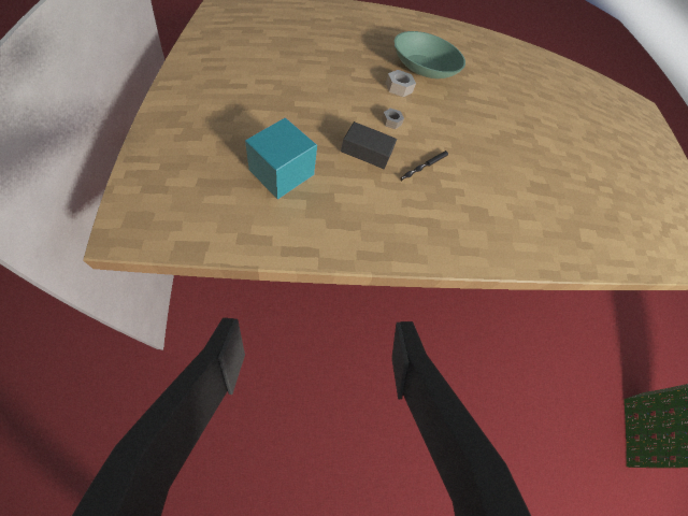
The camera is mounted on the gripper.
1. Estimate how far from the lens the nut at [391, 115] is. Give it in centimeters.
The depth of the nut at [391, 115] is 45.7 cm.
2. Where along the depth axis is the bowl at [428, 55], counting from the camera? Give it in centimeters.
The bowl at [428, 55] appears at a camera distance of 53.9 cm.
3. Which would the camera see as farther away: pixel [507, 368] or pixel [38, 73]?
Seen from the camera, of pixel [507, 368] and pixel [38, 73] the further one is pixel [507, 368].
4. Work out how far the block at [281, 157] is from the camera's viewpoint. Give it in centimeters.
The block at [281, 157] appears at a camera distance of 34.1 cm.
